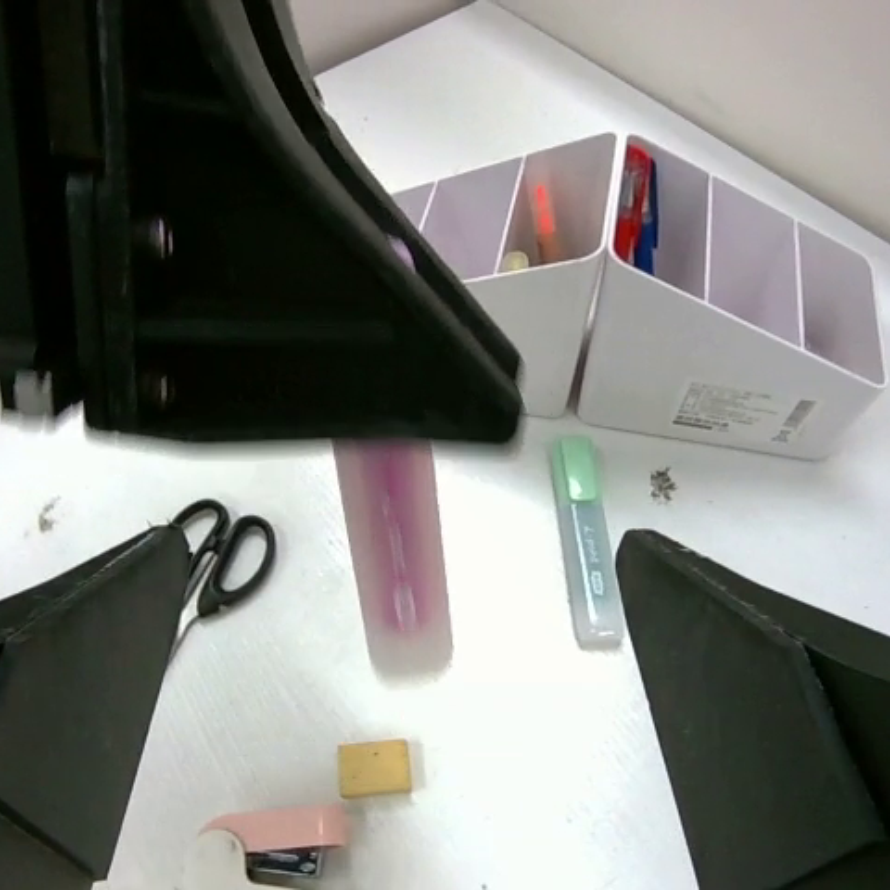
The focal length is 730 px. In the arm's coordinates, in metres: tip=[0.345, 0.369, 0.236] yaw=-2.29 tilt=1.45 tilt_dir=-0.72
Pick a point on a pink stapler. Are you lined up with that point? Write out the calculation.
Pink stapler: at (241, 848)
Going straight down, the gripper lands at: (430, 764)
Error right in the image ≈ -0.080 m
Error up in the image ≈ -0.037 m
Image right, in the arm's axes = (cos(yaw), sin(yaw)) = (cos(-2.29), sin(-2.29)) = (-0.659, -0.752)
Image up, in the arm's axes = (-sin(yaw), cos(yaw)) = (0.752, -0.659)
Move = error right · image right + error up · image up = -0.080 · (-0.659, -0.752) + (-0.037) · (0.752, -0.659) = (0.025, 0.085) m
New position = tip + move = (0.345, 0.369) + (0.025, 0.085) = (0.370, 0.454) m
Length of the move = √(0.025² + 0.085²) = 0.089 m
Lined up (within 0.02 m)? 0.089 ≥ 0.02, so no
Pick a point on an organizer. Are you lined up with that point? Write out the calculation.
Organizer: at (475, 217)
Going straight down, the gripper lands at: (430, 764)
Error right in the image ≈ 0.034 m
Error up in the image ≈ 0.268 m
Image right, in the arm's axes = (cos(yaw), sin(yaw)) = (cos(-2.29), sin(-2.29)) = (-0.659, -0.752)
Image up, in the arm's axes = (-sin(yaw), cos(yaw)) = (0.752, -0.659)
Move = error right · image right + error up · image up = 0.034 · (-0.659, -0.752) + 0.268 · (0.752, -0.659) = (0.179, -0.202) m
New position = tip + move = (0.345, 0.369) + (0.179, -0.202) = (0.524, 0.167) m
Length of the move = √(0.179² + (-0.202)²) = 0.270 m
Lined up (within 0.02 m)? 0.270 ≥ 0.02, so no
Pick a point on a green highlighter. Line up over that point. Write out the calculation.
Green highlighter: at (596, 607)
Going straight down, the gripper lands at: (430, 764)
Error right in the image ≈ 0.085 m
Error up in the image ≈ 0.070 m
Image right, in the arm's axes = (cos(yaw), sin(yaw)) = (cos(-2.29), sin(-2.29)) = (-0.659, -0.752)
Image up, in the arm's axes = (-sin(yaw), cos(yaw)) = (0.752, -0.659)
Move = error right · image right + error up · image up = 0.085 · (-0.659, -0.752) + 0.070 · (0.752, -0.659) = (-0.003, -0.110) m
New position = tip + move = (0.345, 0.369) + (-0.003, -0.110) = (0.342, 0.259) m
Length of the move = √((-0.003)² + (-0.110)²) = 0.110 m
Lined up before the move (within 0.02 m)? 0.110 ≥ 0.02, so no
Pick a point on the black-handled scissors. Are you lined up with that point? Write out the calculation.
Black-handled scissors: at (208, 594)
Going straight down, the gripper lands at: (430, 764)
Error right in the image ≈ -0.115 m
Error up in the image ≈ 0.084 m
Image right, in the arm's axes = (cos(yaw), sin(yaw)) = (cos(-2.29), sin(-2.29)) = (-0.659, -0.752)
Image up, in the arm's axes = (-sin(yaw), cos(yaw)) = (0.752, -0.659)
Move = error right · image right + error up · image up = -0.115 · (-0.659, -0.752) + 0.084 · (0.752, -0.659) = (0.139, 0.031) m
New position = tip + move = (0.345, 0.369) + (0.139, 0.031) = (0.484, 0.400) m
Length of the move = √(0.139² + 0.031²) = 0.142 m
Lined up (within 0.02 m)? 0.142 ≥ 0.02, so no
